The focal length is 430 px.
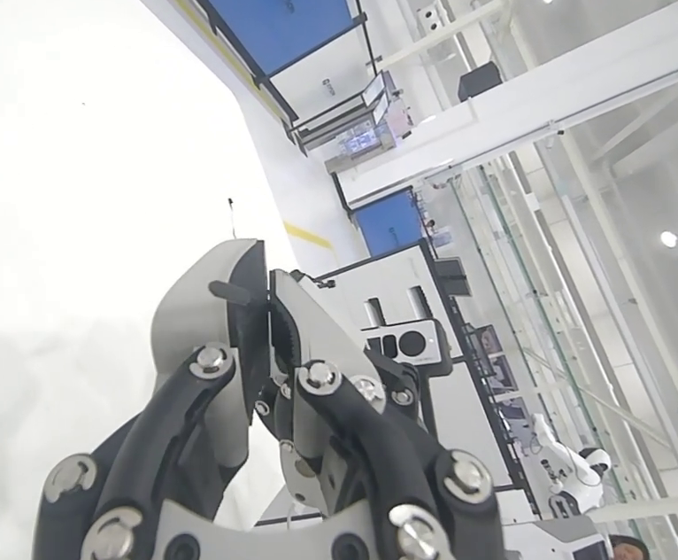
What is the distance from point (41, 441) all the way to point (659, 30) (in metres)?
3.398

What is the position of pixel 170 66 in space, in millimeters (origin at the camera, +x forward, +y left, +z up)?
(477, 211, 272)

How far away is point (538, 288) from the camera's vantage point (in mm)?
4897

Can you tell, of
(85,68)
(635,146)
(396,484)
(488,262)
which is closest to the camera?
(396,484)

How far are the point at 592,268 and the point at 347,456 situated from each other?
16.433 ft

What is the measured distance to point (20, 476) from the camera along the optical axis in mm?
162

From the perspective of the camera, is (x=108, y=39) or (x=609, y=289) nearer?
(x=108, y=39)

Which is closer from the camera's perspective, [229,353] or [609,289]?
[229,353]

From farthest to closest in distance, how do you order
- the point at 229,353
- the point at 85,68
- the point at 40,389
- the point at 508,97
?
the point at 508,97
the point at 85,68
the point at 40,389
the point at 229,353

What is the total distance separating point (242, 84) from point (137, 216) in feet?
10.000

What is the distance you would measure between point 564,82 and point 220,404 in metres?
3.296

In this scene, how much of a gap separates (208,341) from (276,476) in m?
0.348

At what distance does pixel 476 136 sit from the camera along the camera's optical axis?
3.149 meters

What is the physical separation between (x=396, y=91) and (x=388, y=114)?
0.807 ft

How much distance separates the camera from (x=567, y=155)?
4206 mm

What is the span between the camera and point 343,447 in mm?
82

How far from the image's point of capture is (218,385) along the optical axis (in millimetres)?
87

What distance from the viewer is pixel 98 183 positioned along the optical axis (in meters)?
0.280

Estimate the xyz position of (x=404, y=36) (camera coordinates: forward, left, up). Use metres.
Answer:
(4.126, -0.634, 2.408)

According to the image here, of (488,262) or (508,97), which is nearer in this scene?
(508,97)

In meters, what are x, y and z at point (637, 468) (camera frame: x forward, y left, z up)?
(4.603, -2.935, -1.862)

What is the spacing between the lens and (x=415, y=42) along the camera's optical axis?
13.391 ft

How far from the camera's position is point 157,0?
6.340 ft
